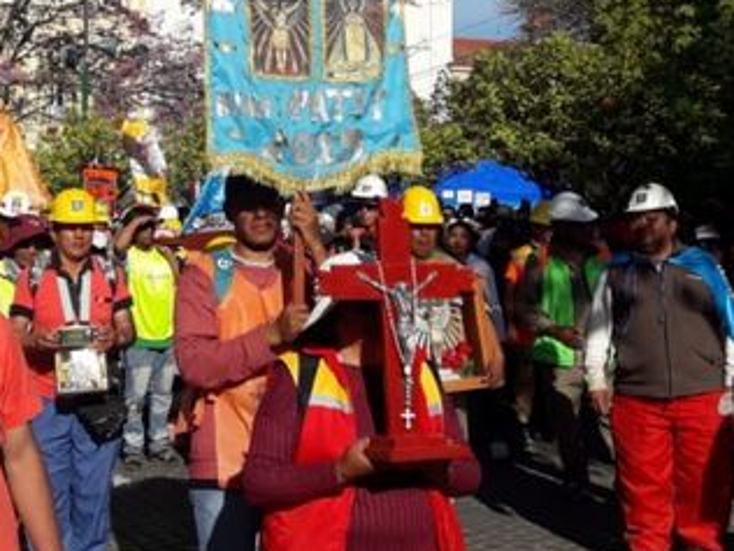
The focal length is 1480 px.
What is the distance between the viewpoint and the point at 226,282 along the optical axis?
5.07 meters

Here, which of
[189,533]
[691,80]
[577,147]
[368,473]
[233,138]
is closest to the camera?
[368,473]

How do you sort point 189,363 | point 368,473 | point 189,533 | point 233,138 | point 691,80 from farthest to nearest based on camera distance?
point 691,80 > point 189,533 > point 233,138 > point 189,363 > point 368,473

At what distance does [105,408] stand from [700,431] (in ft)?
10.0

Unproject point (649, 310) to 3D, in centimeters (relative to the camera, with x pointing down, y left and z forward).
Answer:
(17, -146, 791)

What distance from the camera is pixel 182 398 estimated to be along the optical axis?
208 inches

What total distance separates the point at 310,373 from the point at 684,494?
471 cm

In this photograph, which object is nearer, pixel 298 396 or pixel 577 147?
pixel 298 396

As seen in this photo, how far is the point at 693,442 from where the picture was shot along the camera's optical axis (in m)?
7.88

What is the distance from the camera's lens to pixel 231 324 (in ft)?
16.6

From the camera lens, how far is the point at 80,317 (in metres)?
7.18

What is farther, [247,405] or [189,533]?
[189,533]

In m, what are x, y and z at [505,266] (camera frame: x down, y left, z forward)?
(-0.09, -1.23, 13.45)

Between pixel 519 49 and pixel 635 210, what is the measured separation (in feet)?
78.1

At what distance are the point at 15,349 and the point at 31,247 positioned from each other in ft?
16.0

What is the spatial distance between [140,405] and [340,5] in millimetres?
5177

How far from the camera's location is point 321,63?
7.15 meters

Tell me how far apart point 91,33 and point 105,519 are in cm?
2628

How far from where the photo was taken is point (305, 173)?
23.0 ft

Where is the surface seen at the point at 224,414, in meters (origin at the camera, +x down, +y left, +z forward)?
(0.47, 0.48, 5.02)

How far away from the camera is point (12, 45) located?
102ft

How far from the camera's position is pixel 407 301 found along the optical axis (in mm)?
3580

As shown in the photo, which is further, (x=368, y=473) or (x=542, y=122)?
(x=542, y=122)
